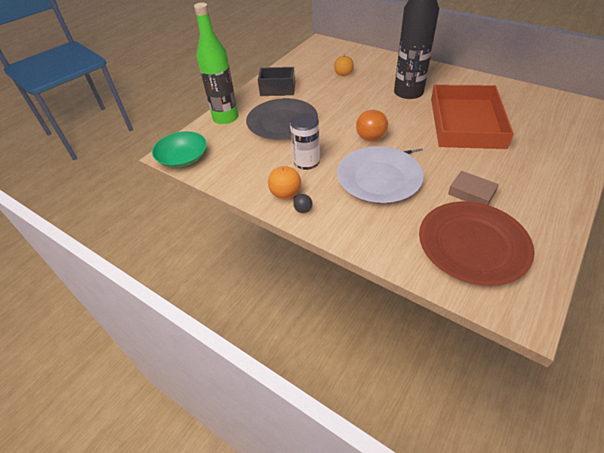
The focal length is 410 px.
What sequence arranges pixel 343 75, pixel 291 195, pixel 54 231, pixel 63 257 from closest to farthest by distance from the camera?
pixel 54 231 → pixel 63 257 → pixel 291 195 → pixel 343 75

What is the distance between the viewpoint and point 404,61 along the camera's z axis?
111.6cm

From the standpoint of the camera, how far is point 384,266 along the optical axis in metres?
0.80

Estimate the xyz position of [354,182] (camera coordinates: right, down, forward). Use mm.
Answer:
(123, -103, 954)

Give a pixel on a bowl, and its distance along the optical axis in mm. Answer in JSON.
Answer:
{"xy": [179, 149], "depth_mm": 1080}

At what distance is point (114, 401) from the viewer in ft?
4.84

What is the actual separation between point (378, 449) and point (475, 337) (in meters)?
1.25

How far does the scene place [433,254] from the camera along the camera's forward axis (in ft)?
2.60

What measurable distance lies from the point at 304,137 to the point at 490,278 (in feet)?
1.59

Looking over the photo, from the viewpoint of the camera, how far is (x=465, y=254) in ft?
2.63

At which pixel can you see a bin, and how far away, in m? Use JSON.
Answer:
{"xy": [278, 84], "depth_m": 1.210}

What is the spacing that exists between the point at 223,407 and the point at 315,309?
851mm

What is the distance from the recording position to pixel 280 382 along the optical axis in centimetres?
52.0

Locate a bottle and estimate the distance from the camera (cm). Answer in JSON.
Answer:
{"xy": [215, 71], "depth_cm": 103.7}

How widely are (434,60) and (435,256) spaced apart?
82.0 cm

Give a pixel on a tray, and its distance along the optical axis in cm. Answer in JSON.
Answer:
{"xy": [470, 116], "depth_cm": 110.8}

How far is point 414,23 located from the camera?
40.68 inches

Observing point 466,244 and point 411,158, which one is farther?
point 411,158

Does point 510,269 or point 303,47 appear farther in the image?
point 303,47

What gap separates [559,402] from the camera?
4.564ft

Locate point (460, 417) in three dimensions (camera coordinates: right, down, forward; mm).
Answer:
(535, 642, 1377)
